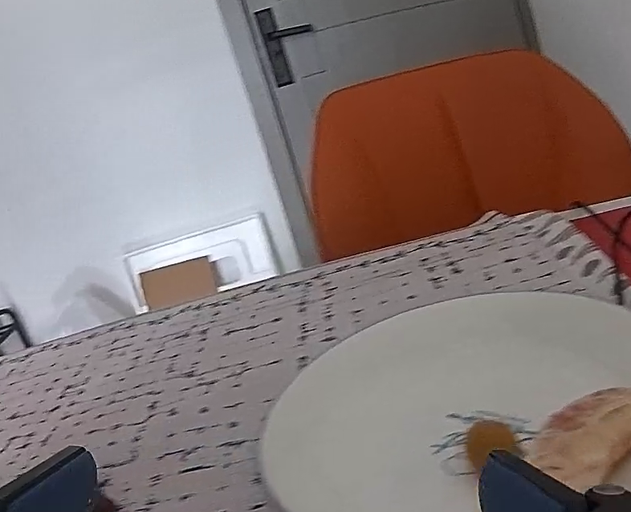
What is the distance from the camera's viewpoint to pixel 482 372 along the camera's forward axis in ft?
1.069

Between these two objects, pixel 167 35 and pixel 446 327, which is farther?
pixel 167 35

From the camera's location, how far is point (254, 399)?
385 mm

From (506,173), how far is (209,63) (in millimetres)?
1134

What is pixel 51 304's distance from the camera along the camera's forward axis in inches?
75.77

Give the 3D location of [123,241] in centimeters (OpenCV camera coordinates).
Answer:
(-61.6, -5.4, 186.3)

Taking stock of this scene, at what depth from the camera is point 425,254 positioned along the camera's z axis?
1.821 ft

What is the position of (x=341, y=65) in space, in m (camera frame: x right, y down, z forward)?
(0.079, -0.559, 1.697)

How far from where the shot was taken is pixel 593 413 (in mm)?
241

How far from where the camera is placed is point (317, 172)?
78.2 centimetres

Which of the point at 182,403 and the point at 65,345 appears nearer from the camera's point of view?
the point at 182,403

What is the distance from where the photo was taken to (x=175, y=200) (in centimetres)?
182.5

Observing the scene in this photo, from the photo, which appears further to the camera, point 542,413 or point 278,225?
point 278,225

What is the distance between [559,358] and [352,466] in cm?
12.7

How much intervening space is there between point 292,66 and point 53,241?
0.958 metres

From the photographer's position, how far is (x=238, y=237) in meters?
1.836

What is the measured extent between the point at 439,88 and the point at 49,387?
0.671m

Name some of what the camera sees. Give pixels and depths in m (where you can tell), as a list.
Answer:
- pomelo segment [593,430]: 0.232 m
- white plate [428,358]: 0.342 m
- small orange fruit [489,436]
